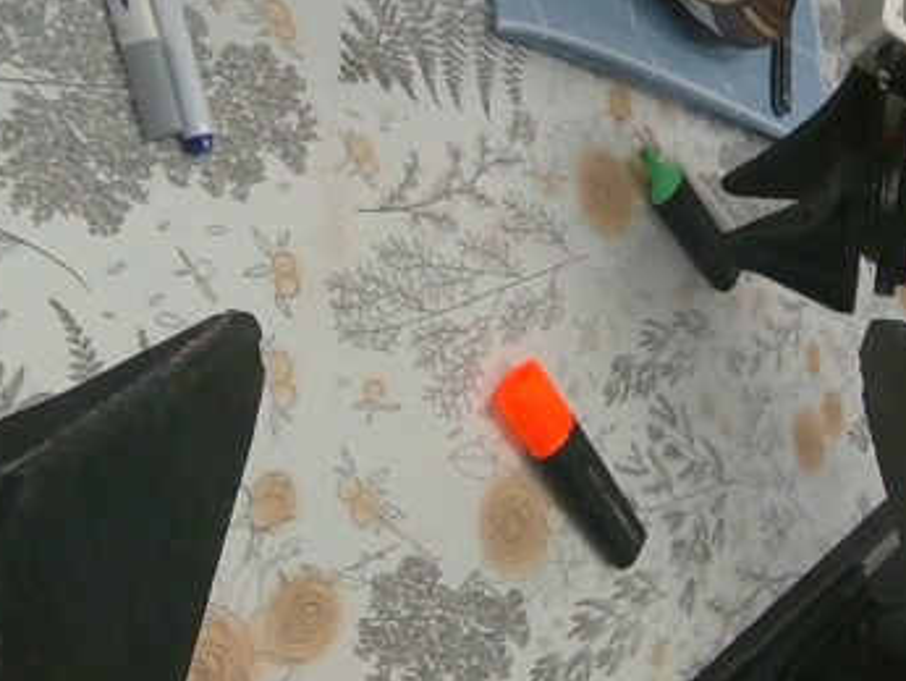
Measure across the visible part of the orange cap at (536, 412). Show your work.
Real size: about 3.7 cm
Endpoints: (509, 376), (562, 447)
Size in the image = sqrt((562 - 509)^2 + (447 - 376)^2) = 89 px
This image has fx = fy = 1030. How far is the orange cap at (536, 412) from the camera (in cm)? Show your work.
Depth = focal length * real size / size in the image = 1030 * 3.7 / 89 = 42.8 cm
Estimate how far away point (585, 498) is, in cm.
43.6
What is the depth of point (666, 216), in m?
0.55
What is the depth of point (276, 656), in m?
0.33
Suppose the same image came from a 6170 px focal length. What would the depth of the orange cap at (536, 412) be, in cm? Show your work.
Depth = focal length * real size / size in the image = 6170 * 3.7 / 89 = 256.5 cm
